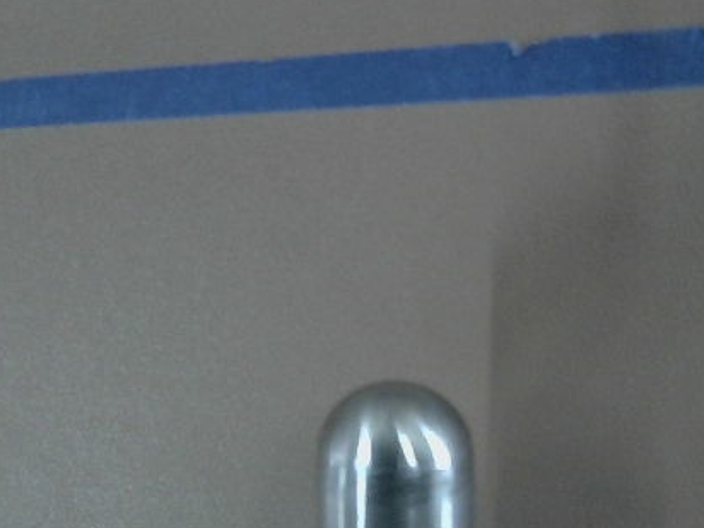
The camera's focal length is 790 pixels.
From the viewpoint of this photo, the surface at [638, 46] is 13.7 cm away.
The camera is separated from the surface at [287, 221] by 15.8 cm.
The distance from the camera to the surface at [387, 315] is 15.8 cm.
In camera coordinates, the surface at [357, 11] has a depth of 14.6 cm.
